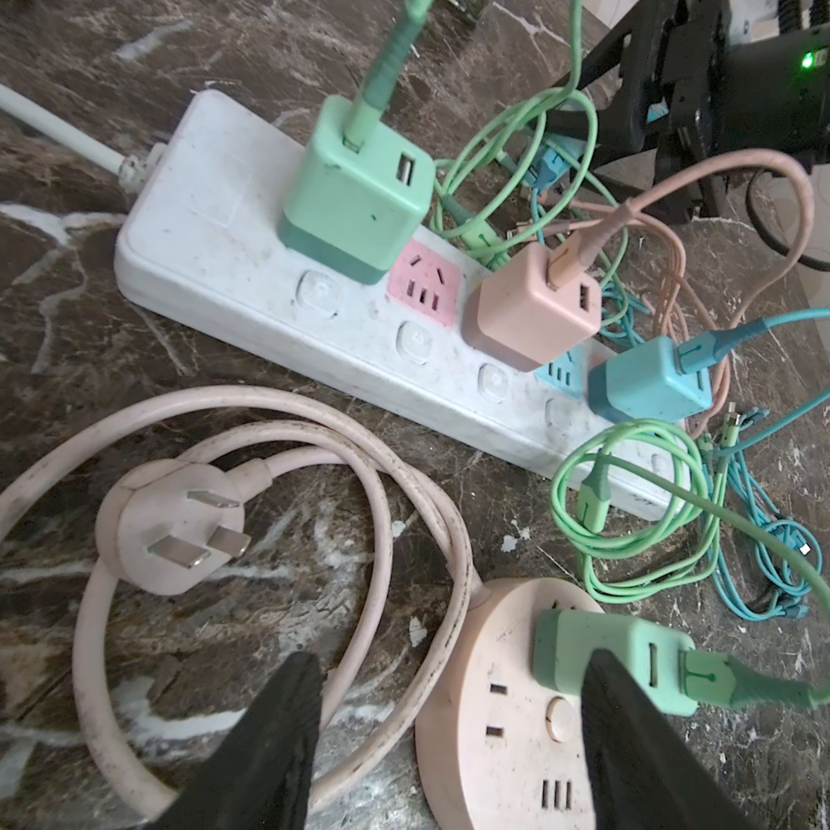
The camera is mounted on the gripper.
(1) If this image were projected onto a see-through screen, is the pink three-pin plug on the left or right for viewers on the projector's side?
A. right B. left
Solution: B
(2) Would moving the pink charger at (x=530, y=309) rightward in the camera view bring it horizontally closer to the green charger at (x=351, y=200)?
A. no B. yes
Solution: A
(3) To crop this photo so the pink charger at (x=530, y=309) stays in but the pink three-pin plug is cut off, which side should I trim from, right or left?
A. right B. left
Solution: B
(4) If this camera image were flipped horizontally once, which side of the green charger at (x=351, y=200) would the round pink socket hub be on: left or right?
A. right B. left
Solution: B
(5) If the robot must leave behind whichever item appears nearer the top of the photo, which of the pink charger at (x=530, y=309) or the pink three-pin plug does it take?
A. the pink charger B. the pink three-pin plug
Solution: B
